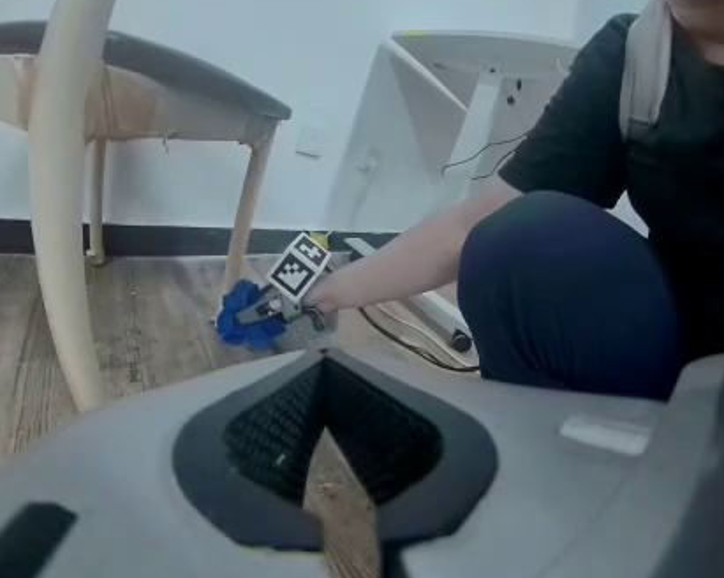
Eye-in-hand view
- Estimate the distance that separates point (x=115, y=356) and point (x=286, y=198). Report lengths in millimeters.
- about 578mm
- Point (x=367, y=321) vs point (x=115, y=356): is the first one nearer the camera? (Y/N)
- N
- Tell me if point (x=286, y=198) is beyond 500mm from the camera. (Y/N)
- Y
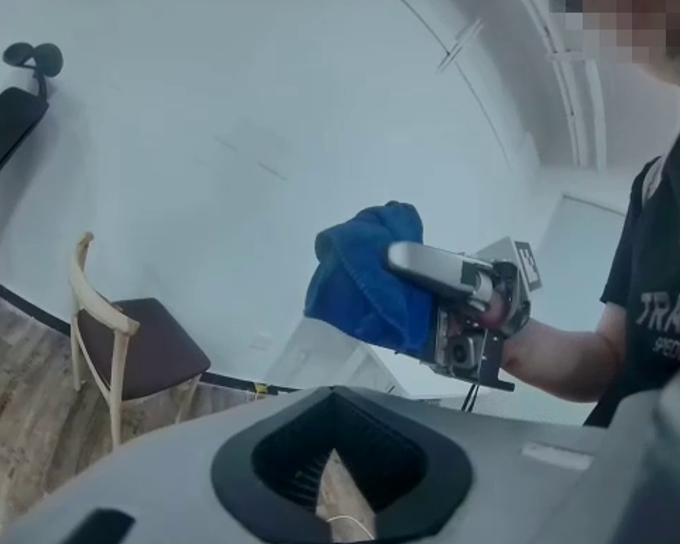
- Estimate the distance that separates point (x=460, y=195) and point (x=258, y=207). Report lengths in millimeters.
- about 1008mm
- Point (x=158, y=361) vs point (x=250, y=254): is the first one nearer the camera? (Y/N)
- Y
- Tell me if point (x=243, y=376) is beyond 2000mm from the camera. (Y/N)
- N
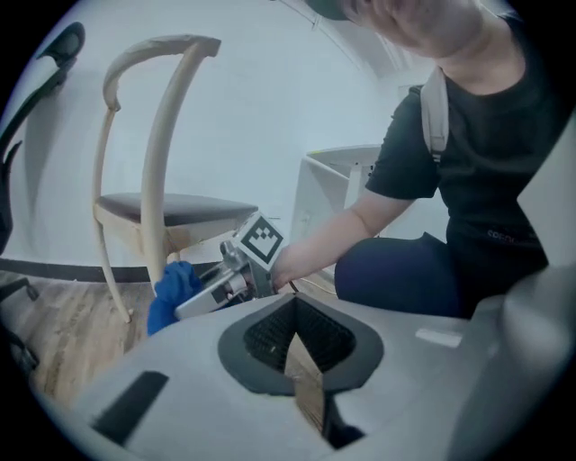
- Estimate the distance that separates point (x=276, y=205) and point (x=265, y=104). Report lengths in millimeters.
- about 570mm
- Point (x=276, y=205) vs point (x=355, y=112): is the first one nearer the camera? (Y/N)
- Y
- Tell me if point (x=371, y=163) is beyond 390mm from the camera. (Y/N)
- Y
